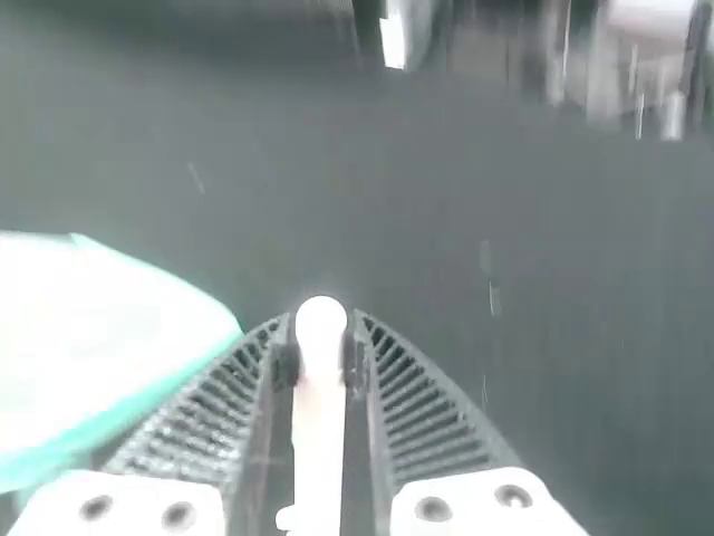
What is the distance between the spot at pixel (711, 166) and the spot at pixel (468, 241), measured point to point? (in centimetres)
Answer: About 21.3 cm
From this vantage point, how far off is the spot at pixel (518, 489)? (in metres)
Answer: About 0.078 m
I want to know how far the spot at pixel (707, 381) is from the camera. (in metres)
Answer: About 0.313 m
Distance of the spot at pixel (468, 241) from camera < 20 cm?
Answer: Nope
